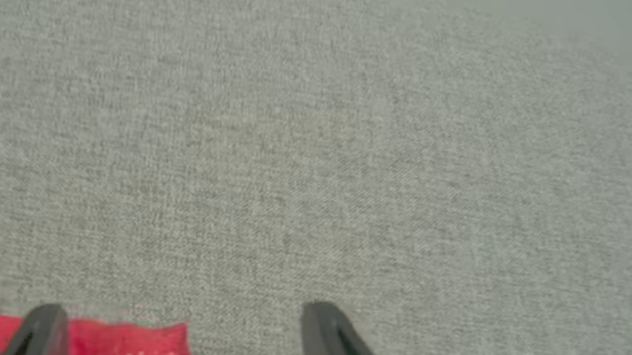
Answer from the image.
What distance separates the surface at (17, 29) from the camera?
172 mm
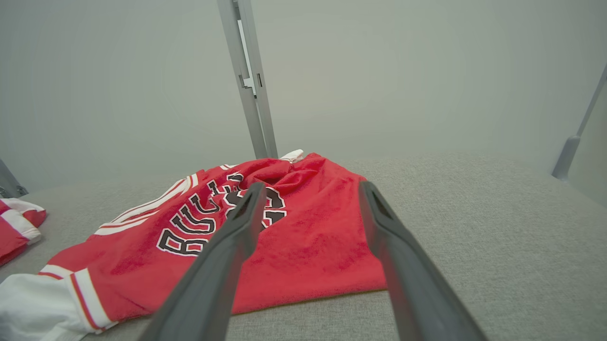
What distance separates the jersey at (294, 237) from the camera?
243 mm
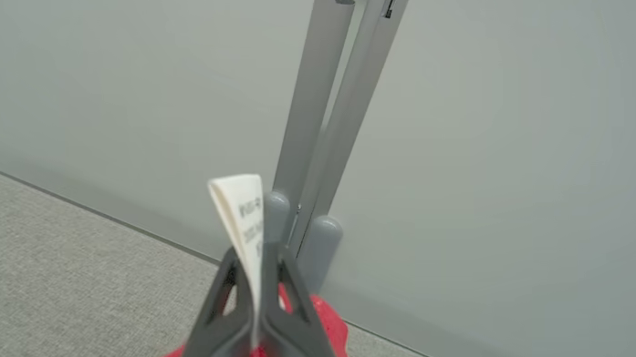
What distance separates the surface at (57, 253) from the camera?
258 mm
